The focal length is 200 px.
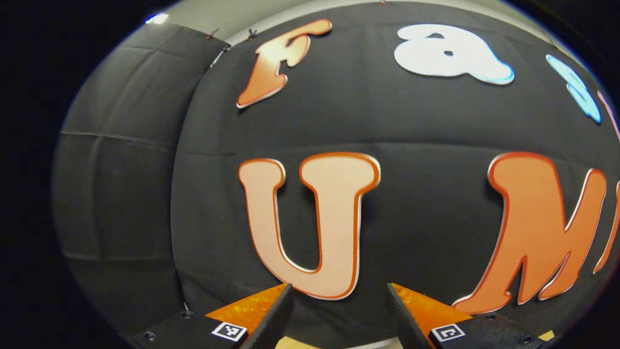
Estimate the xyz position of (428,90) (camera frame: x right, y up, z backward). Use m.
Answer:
(0.192, 0.173, -0.258)

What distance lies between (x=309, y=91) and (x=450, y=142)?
0.291 m

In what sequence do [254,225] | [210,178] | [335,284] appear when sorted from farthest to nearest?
[210,178] > [254,225] > [335,284]

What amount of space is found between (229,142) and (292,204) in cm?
28.3

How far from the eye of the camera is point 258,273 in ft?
1.434

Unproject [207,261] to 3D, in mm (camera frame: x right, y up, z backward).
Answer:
(-335, -290, -492)

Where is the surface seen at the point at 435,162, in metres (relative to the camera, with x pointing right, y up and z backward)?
(0.189, 0.025, -0.252)

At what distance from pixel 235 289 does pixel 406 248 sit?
1.648ft

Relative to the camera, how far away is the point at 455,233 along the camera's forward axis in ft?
0.725

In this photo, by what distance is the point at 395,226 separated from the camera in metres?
0.275

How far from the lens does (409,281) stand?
0.248 meters

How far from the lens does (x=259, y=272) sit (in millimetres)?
436

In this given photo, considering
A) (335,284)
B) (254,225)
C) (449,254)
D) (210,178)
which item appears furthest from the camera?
(210,178)

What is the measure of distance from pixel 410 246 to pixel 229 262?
47.7 centimetres

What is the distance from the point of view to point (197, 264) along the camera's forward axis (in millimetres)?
500

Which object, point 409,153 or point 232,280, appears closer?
point 409,153

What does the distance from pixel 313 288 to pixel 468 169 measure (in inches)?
15.02

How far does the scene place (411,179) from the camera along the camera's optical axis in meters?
0.269

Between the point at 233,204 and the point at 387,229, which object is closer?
the point at 387,229

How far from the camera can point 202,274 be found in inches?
19.39

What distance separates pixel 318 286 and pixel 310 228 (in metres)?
0.137

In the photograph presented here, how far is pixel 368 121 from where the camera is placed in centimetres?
30.8

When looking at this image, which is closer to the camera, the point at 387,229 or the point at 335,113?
the point at 387,229
